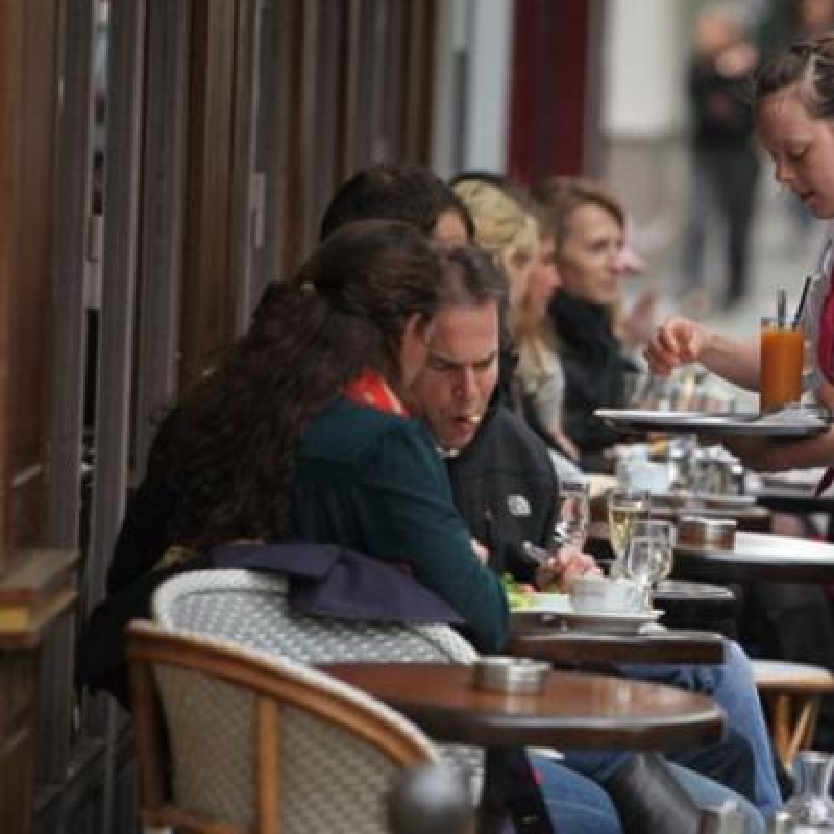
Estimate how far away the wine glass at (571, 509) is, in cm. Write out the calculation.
Opposite edges: (579, 479), (569, 547)
Physical span ≈ 13.0 cm
Span in the image = √((579 − 569)² + (547 − 479)²) = 69 px
Focal length ≈ 7420 px
Distance = focal length × physical span ÷ span in the image = 7420 × 13.0 ÷ 69 = 1398.0 cm
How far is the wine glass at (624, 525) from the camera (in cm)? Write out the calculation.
Opposite edges: (614, 490), (617, 557)
Physical span ≈ 12.5 cm
Span in the image = √((617 − 614)² + (557 − 490)²) = 67 px
Distance = focal length × physical span ÷ span in the image = 7420 × 12.5 ÷ 67 = 1384.3 cm
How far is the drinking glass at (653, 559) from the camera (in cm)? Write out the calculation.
Opposite edges: (654, 520), (654, 588)
Physical span ≈ 12.2 cm
Span in the image = 588 − 520 = 68 px
Distance = focal length × physical span ÷ span in the image = 7420 × 12.2 ÷ 68 = 1331.2 cm
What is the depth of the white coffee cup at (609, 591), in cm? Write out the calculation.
Opposite edges: (568, 594), (649, 596)
Physical span ≈ 13.8 cm
Span in the image = √((649 − 568)² + (596 − 594)²) = 81 px
Distance = focal length × physical span ÷ span in the image = 7420 × 13.8 ÷ 81 = 1264.1 cm
